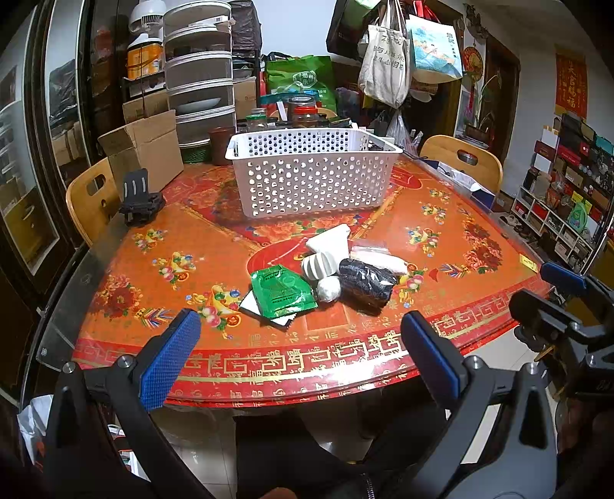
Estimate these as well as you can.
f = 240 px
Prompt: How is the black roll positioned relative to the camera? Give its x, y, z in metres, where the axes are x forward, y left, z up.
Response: [0.252, -0.073, -0.045]

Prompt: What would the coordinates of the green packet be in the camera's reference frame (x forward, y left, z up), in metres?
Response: [0.271, 0.022, -0.056]

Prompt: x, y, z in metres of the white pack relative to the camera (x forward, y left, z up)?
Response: [0.330, -0.041, 0.002]

